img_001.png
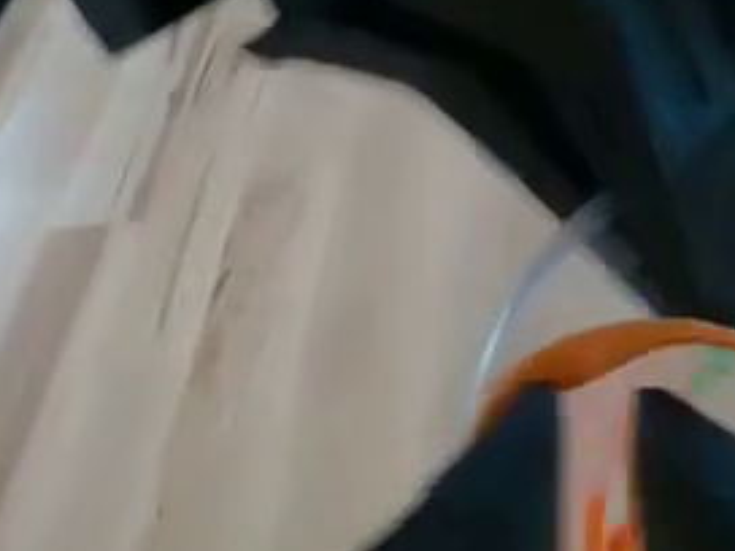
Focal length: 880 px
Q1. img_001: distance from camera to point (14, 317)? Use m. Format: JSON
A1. {"answer_m": 0.389}

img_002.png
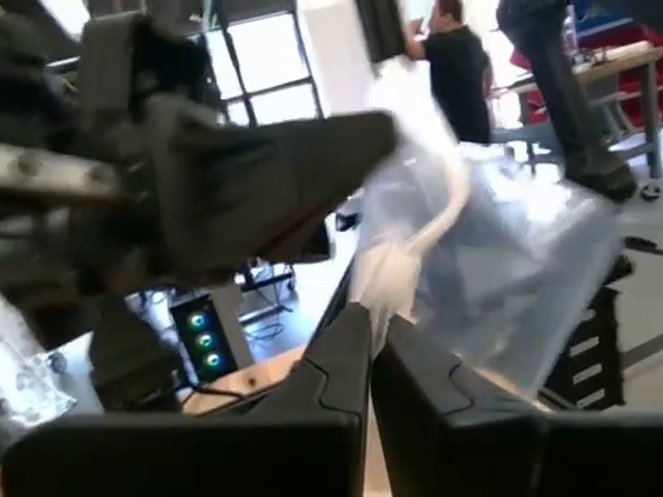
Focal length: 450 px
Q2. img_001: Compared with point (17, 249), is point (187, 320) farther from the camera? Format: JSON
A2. {"answer": false}

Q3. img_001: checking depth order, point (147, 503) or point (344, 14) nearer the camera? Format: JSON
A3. {"answer": "point (344, 14)"}

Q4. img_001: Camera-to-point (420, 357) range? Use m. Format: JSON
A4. {"answer_m": 0.311}

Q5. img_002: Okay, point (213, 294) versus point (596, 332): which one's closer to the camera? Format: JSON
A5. {"answer": "point (596, 332)"}

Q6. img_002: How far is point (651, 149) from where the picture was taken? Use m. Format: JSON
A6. {"answer_m": 3.702}

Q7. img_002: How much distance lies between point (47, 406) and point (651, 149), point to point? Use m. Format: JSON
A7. {"answer_m": 4.853}

